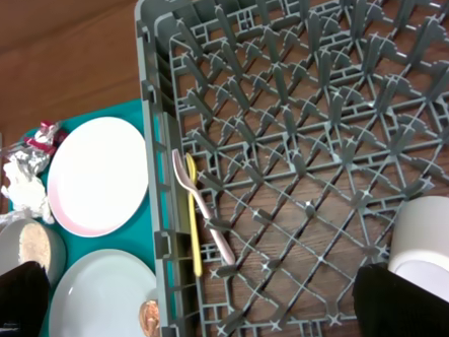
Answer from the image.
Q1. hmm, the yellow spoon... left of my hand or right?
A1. left

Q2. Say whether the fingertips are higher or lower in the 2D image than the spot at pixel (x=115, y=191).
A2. Lower.

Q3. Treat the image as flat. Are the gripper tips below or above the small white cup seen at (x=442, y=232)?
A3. Below.

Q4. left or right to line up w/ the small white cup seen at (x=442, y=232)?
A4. right

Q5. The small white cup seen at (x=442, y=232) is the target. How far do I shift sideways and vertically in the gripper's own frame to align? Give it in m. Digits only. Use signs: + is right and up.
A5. 0.197, -0.093

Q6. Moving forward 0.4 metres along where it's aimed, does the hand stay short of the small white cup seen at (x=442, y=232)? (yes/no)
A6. No.

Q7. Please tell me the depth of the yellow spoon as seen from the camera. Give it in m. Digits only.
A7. 0.448

